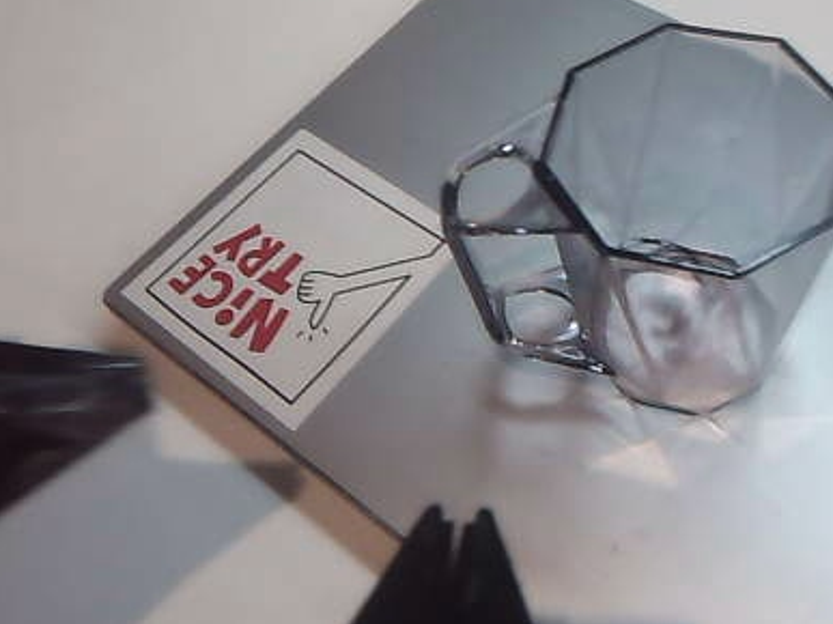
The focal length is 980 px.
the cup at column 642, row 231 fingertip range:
25.7 cm.
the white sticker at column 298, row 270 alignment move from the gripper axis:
Left by 8.8 cm, down by 13.5 cm.
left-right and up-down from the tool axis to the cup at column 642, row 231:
Right by 3.6 cm, down by 12.0 cm.
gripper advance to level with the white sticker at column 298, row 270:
21.9 cm.
